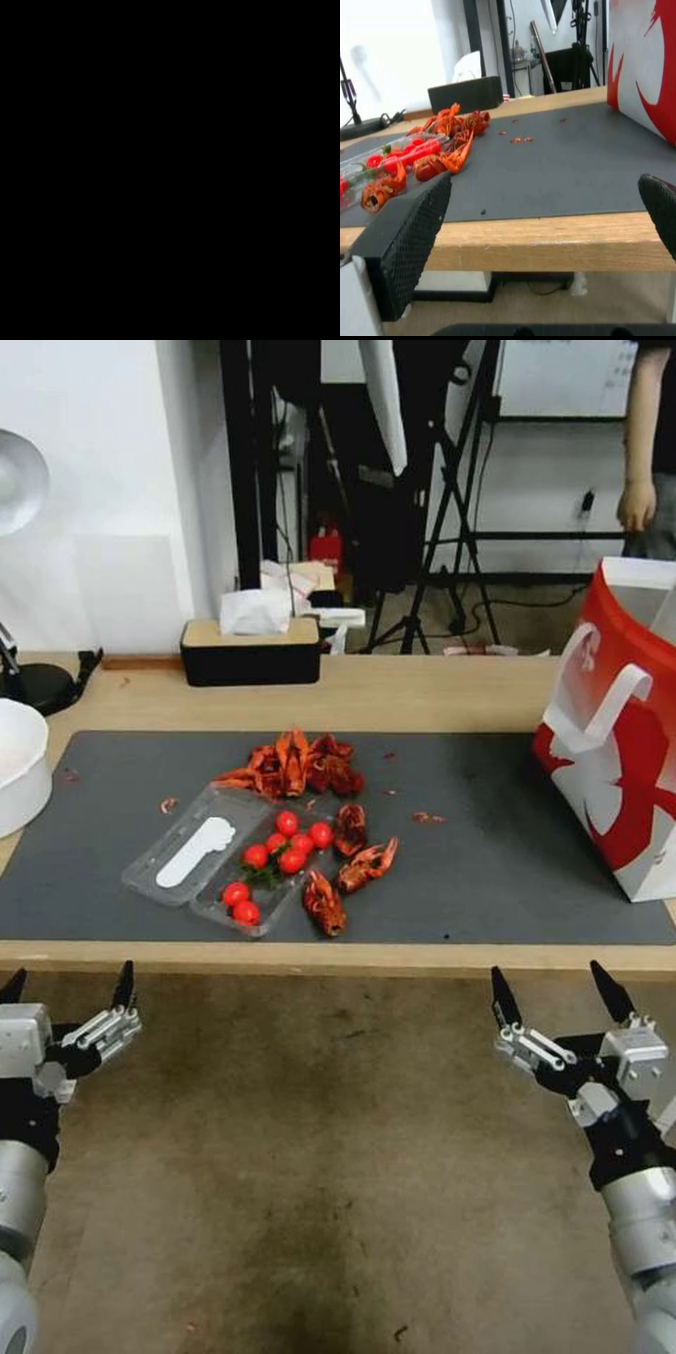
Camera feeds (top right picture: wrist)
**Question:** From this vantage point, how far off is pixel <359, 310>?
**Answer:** The depth is 62 mm.

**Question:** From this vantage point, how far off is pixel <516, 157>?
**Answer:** The depth is 351 mm.

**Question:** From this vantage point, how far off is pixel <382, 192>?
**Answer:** The depth is 270 mm.

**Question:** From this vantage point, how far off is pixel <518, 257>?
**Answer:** The depth is 195 mm.

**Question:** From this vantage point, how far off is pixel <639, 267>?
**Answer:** The depth is 166 mm.

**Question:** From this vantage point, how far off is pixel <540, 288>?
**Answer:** The depth is 1188 mm.

